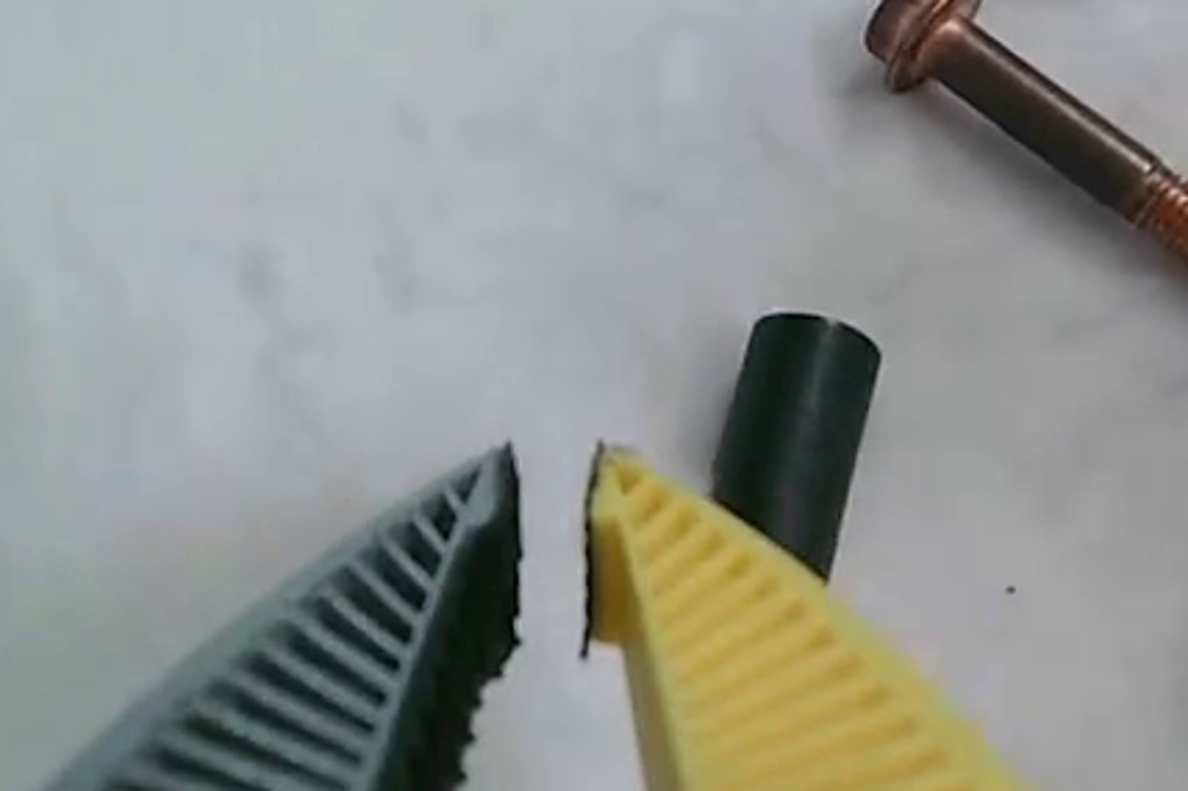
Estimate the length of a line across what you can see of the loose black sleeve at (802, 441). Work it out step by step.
True size ≈ 1.7 cm
Edge pixels: (725, 423), (855, 454)
Size in pixels = √((855 - 725)² + (454 - 423)²) = 134 px
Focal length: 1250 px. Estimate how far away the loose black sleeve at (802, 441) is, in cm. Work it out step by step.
Depth = focal length · true size / size in pixels = 1250 · 1.7 / 134 = 15.9 cm
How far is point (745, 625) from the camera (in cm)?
10.1
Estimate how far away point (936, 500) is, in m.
0.166
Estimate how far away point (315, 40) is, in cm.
22.0
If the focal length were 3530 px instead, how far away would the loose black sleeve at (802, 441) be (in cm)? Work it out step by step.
Depth = focal length · true size / size in pixels = 3530 · 1.7 / 134 = 44.8 cm
